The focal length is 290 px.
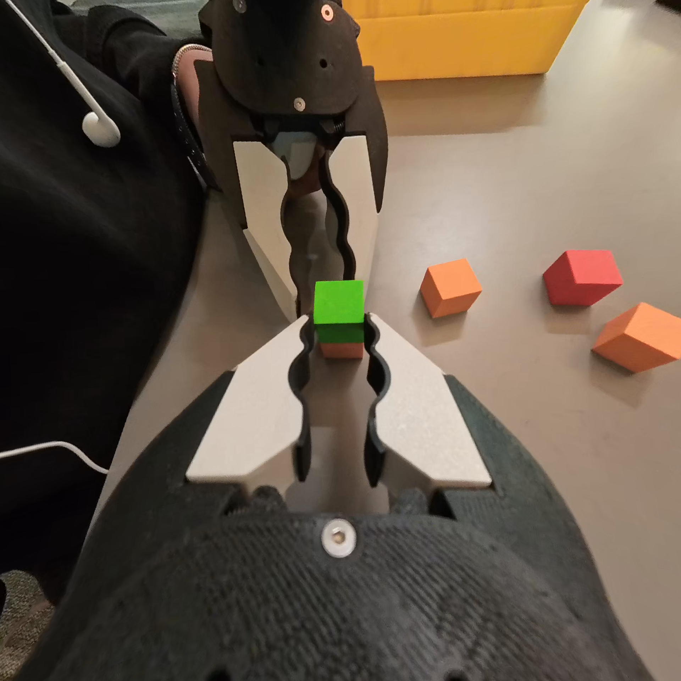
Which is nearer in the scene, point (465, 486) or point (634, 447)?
point (465, 486)

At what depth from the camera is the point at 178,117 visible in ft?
0.66

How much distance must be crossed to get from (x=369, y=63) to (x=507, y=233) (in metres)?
0.24

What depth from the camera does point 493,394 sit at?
170 millimetres

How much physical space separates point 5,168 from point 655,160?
0.43 m

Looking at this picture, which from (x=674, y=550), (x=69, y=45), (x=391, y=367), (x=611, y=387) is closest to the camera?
(x=391, y=367)

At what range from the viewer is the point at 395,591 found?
44 mm

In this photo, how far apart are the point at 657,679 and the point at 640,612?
0.02 m

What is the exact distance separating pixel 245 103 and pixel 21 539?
10.46 inches

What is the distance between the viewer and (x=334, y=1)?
0.14 m

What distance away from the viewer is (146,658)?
3.8 cm

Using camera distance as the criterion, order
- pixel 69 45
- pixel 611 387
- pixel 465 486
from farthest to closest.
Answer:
pixel 69 45 > pixel 611 387 > pixel 465 486

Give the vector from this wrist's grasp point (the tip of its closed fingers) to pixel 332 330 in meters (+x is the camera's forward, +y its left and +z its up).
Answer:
(-0.005, 0.004, -0.009)

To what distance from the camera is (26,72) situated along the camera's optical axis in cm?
14.5

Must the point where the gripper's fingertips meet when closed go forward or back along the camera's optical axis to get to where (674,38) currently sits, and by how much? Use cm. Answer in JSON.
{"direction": "forward", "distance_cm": 15.1}

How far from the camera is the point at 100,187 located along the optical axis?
16.7 cm

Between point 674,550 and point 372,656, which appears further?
point 674,550

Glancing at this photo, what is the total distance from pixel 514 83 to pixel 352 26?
25.4cm

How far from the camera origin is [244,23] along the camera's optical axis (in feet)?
0.42

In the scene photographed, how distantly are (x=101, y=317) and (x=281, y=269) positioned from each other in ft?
0.36

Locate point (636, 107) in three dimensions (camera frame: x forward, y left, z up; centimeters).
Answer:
(26.4, -27.3, 21.5)

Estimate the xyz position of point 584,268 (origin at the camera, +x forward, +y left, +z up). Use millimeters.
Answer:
(172, -147, 43)

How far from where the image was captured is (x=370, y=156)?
0.528 feet

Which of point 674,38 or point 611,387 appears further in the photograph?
point 674,38

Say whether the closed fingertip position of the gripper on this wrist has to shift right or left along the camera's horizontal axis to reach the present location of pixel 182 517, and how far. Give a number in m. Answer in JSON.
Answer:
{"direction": "left", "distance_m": 0.031}

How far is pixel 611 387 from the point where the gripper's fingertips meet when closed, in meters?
0.16

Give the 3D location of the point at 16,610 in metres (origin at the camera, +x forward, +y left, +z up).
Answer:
(0.613, 0.696, -0.580)
